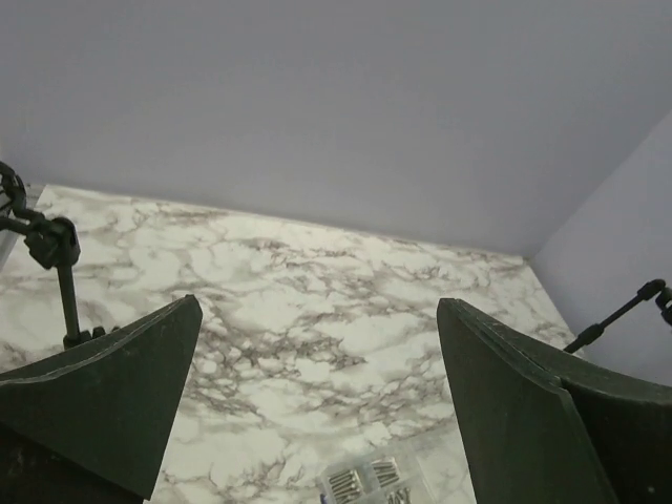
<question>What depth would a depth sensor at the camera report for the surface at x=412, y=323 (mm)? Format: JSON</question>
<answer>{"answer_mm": 790}</answer>
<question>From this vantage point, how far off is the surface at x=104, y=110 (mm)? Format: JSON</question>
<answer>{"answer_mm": 653}</answer>
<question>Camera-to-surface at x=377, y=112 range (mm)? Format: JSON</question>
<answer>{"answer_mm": 739}</answer>
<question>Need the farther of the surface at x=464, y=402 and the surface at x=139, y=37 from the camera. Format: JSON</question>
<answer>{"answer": "surface at x=139, y=37"}</answer>
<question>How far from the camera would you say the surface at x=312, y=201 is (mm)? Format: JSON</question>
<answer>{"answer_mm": 861}</answer>
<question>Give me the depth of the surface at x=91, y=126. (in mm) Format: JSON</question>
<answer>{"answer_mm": 667}</answer>
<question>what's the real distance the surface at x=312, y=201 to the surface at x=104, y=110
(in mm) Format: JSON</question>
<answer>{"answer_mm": 400}</answer>
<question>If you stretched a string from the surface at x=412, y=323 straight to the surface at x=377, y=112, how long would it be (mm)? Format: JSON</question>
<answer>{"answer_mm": 398}</answer>
